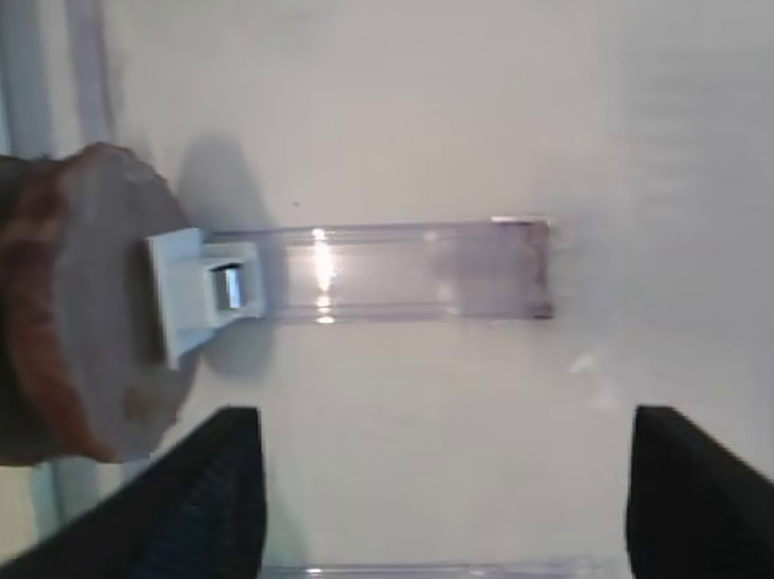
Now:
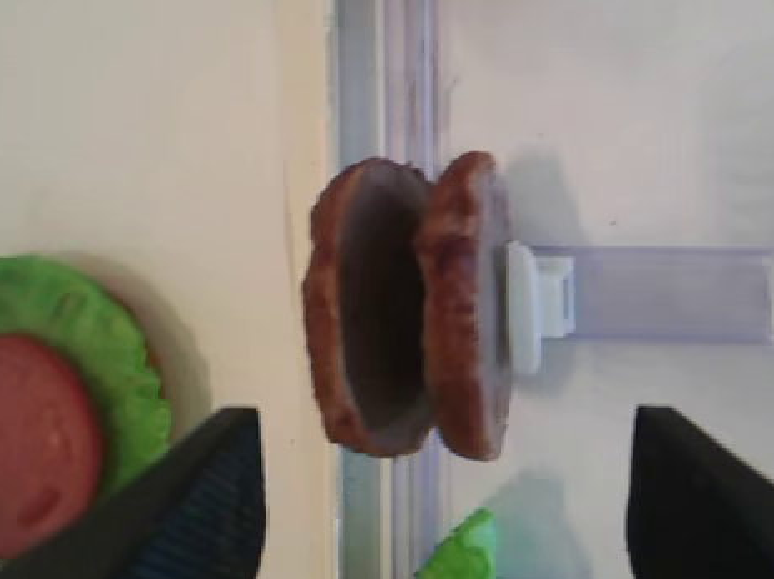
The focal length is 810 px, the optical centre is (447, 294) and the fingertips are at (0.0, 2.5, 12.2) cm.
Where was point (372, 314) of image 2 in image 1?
out of view
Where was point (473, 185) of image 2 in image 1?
[66, 186]
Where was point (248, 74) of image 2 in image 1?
out of view
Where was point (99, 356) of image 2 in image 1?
out of view
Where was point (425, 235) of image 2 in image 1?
out of view
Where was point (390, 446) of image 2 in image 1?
[26, 456]
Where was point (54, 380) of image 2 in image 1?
out of view
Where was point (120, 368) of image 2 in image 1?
out of view
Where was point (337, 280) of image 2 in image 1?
out of view
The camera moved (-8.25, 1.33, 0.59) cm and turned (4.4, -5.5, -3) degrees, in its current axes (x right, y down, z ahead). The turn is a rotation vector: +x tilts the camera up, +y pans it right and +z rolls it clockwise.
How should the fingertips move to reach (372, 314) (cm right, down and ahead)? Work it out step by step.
Match in image 1: out of view, so can't triangulate
Depth by eye ≈ 22.2 cm
Right of the camera = (x − centre x) × depth ÷ focal length = (372 − 447) × 22.2 ÷ 810 = -2.1 cm
Down from the camera = (y − centre y) × depth ÷ focal length = (314 − 294) × 22.2 ÷ 810 = 0.5 cm
From the fingertips = (right, down, depth) − fingertips = (-2.1, 0.5, 22.2) − (0.0, 2.5, 12.2) = (-2.1, -2.0, 10.0) cm
Would the fingertips close on that exact spot? no
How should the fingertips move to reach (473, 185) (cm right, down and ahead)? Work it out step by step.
Match in image 1: (66, 186)
Lens distortion: small
With the camera's turn undone = (66, 186) rotated by (-4.4, 5.5, 3) degrees = (164, 235)
Disparity in x = 164 − 473 = -309 px
Pixels from centre = 164 − 447 = -283 px
Depth = (focal length × move right − pixels from centre × move ahead) ÷ disparity = (810 × (-8.25) − (-283) × 0.59) ÷ (-309) = (-6682.5 − (-166.97)) ÷ (-309) = -6515.53 ÷ (-309) = 21.1 cm
Right of the camera = (x − centre x) × depth ÷ focal length = (473 − 447) × 21.1 ÷ 810 = 0.7 cm
Down from the camera = (y − centre y) × depth ÷ focal length = (185 − 294) × 21.1 ÷ 810 = -2.8 cm
From the fingertips = (right, down, depth) − fingertips = (0.7, -2.8, 21.1) − (0.0, 2.5, 12.2) = (0.7, -5.3, 8.9) cm
Would the fingertips close on that exact spot? no
